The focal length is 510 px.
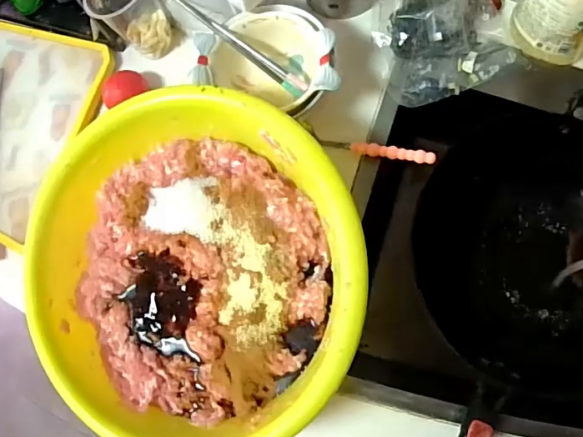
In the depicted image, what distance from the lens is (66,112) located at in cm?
64.5

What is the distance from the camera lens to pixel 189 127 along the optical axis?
0.532 metres

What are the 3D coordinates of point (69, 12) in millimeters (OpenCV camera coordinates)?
(-357, -296, 688)

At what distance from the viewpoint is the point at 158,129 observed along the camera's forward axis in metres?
0.527

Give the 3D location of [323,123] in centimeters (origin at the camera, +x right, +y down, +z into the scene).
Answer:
(3.8, -11.8, 63.6)

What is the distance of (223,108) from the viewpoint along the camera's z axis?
1.585 ft

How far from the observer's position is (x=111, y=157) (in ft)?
1.727

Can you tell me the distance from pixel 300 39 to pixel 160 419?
430mm

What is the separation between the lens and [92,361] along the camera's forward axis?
0.500 meters

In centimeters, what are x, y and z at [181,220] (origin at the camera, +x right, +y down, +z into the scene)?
(-11.2, 0.3, 51.5)

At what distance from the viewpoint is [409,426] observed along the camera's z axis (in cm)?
51.0

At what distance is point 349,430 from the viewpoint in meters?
0.514

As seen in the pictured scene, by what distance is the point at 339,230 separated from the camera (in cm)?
43.6
